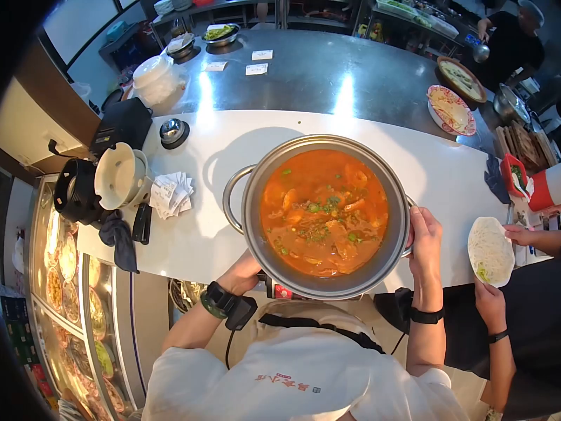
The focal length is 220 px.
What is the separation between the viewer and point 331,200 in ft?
1.128

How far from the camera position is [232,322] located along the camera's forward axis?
0.331m

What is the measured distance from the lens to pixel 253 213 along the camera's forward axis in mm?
325

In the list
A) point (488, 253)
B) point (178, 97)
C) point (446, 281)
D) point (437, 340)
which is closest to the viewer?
point (437, 340)

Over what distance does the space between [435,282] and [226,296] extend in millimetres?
349

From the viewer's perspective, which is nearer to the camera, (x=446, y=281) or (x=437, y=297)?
(x=437, y=297)

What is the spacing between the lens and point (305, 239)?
330 mm

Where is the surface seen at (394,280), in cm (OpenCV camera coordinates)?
(26.0, 16.2, 42.8)

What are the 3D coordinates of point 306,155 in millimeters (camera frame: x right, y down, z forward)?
(43, -94, 355)

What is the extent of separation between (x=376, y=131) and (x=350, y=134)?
0.265 feet

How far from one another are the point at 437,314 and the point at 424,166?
0.669 metres

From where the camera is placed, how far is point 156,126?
1.870ft

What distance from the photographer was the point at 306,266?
32.0 cm

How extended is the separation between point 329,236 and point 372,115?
467mm

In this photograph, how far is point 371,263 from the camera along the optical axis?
0.316m

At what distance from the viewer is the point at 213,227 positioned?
49.5 centimetres

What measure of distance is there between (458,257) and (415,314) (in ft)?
0.982

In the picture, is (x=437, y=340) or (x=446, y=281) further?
(x=446, y=281)

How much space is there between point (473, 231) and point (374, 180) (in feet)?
1.155

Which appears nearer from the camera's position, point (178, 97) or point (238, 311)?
point (238, 311)

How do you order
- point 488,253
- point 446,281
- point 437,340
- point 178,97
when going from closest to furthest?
point 437,340 < point 488,253 < point 446,281 < point 178,97

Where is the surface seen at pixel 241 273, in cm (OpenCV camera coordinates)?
(-6.8, 10.6, 35.4)

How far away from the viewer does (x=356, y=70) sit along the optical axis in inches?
25.00
